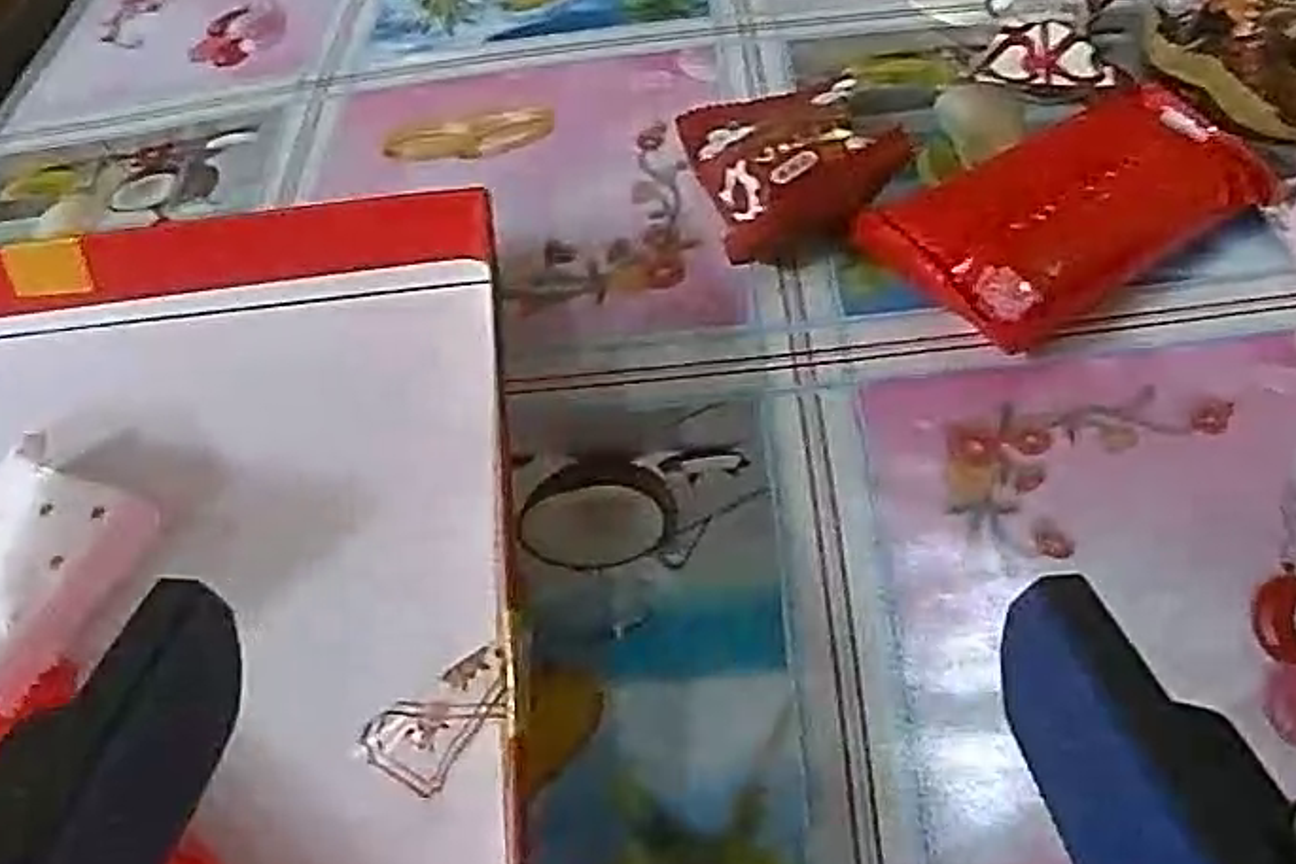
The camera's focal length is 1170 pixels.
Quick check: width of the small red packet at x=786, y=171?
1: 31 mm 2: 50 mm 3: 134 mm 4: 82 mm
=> 2
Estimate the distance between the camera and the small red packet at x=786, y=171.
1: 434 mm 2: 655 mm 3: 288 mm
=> 3
